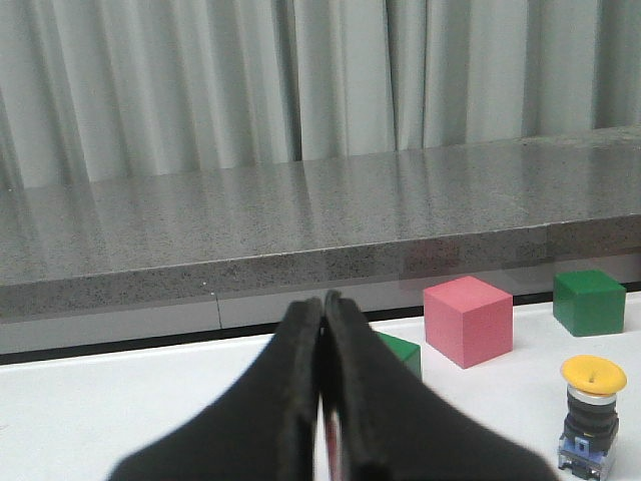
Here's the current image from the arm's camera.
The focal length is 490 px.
Query: From the camera, how far is pixel (585,51)?
Result: 1.127 metres
Query: Tell me the distance from the viewpoint to pixel (173,70).
Result: 1.140 metres
Query: Give me the range from the camera to pixel (119,116).
Result: 1.158 metres
Query: How far is pixel (108,185) from where the picture was taken?
Result: 1.101 metres
Query: Seen from the camera, which is farther off, pixel (224,169) or pixel (206,412)?
Result: Pixel (224,169)
